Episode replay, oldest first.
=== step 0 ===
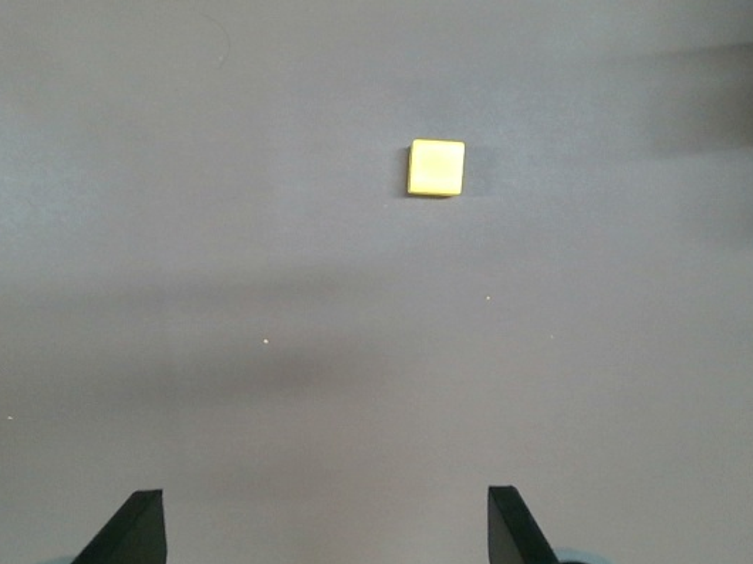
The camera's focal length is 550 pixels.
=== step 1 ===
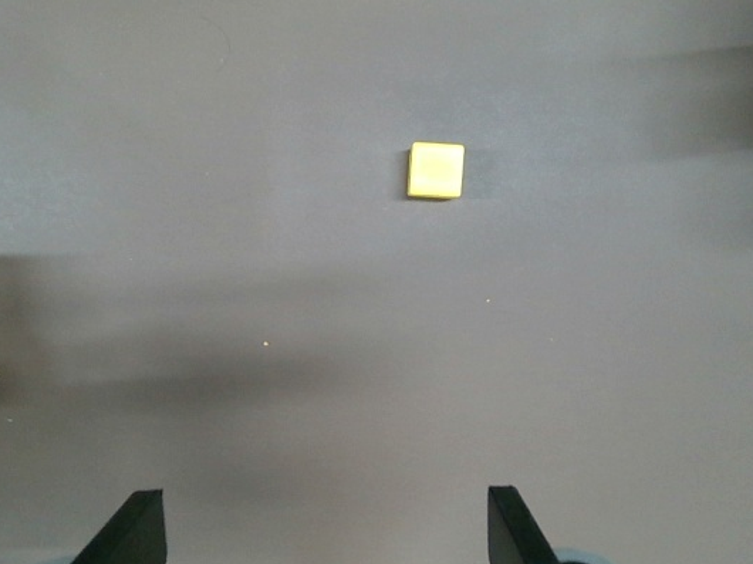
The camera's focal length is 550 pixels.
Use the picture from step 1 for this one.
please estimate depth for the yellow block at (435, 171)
0.532 m
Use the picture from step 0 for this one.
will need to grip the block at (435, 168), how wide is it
0.056 m
